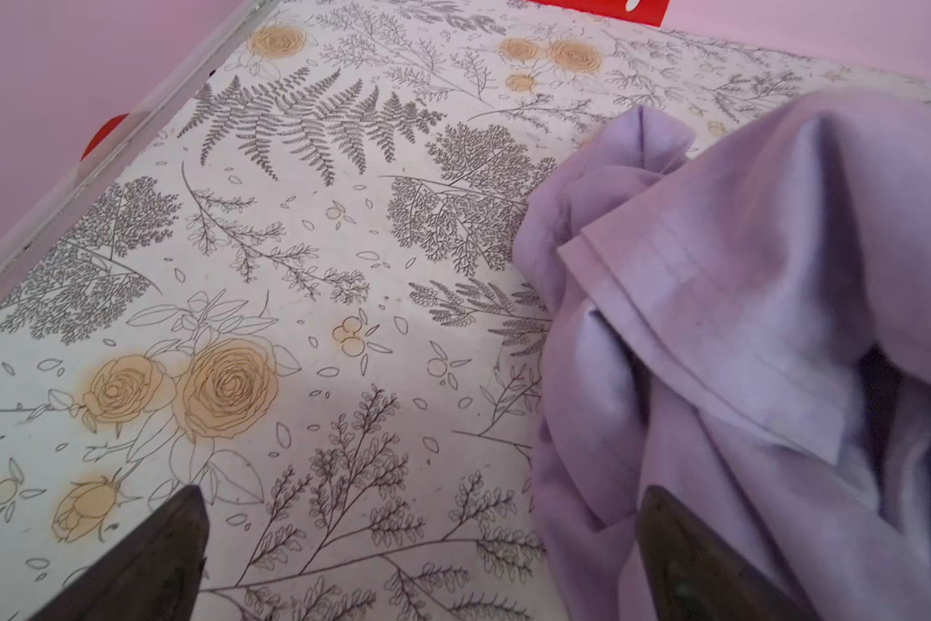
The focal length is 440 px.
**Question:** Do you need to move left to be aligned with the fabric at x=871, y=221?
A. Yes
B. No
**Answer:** B

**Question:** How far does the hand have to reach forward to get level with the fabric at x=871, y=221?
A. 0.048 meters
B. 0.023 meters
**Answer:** B

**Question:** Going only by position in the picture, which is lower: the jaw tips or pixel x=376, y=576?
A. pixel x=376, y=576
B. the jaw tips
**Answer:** A

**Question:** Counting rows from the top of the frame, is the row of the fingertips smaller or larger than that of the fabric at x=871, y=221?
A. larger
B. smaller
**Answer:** A

